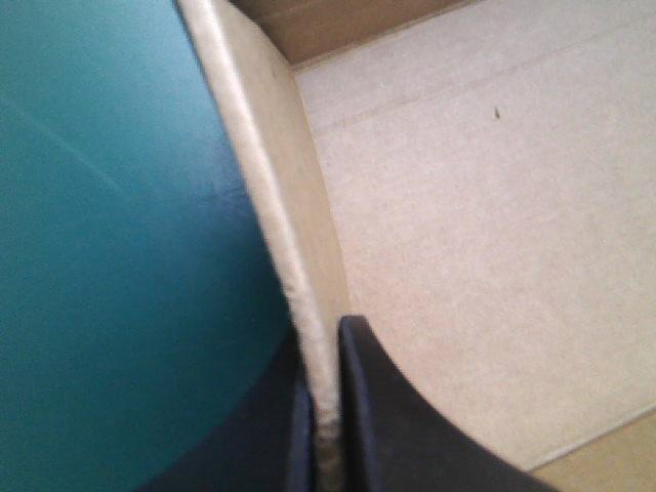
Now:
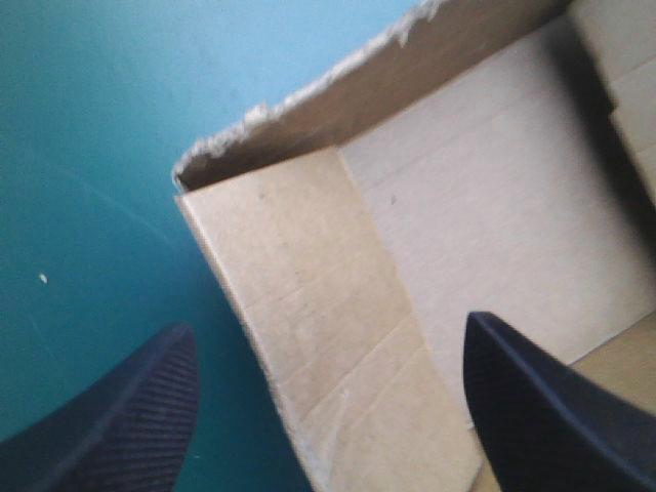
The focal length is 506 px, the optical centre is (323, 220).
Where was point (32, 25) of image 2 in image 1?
out of view
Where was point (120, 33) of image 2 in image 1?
out of view
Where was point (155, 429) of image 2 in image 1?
on the gripper
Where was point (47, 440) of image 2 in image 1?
on the gripper
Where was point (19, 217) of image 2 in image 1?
out of view
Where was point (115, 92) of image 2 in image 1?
out of view
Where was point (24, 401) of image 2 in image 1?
out of view
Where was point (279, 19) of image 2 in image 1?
out of view
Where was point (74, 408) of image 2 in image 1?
on the gripper
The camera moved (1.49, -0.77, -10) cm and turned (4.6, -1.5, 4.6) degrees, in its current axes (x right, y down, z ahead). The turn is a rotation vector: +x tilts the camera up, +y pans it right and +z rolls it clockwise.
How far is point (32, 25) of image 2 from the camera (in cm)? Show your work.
Match in image 1: out of view, so can't triangulate
Depth ≈ 29.0 cm
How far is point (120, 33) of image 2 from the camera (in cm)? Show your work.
Match in image 1: out of view, so can't triangulate
Depth ≈ 29.2 cm
